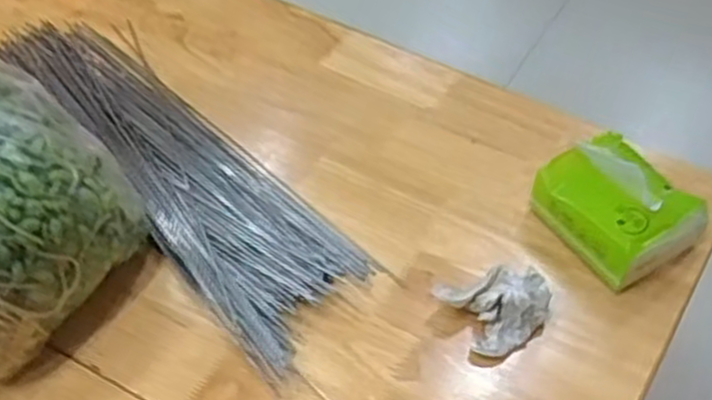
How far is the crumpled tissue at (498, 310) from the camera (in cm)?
54.7
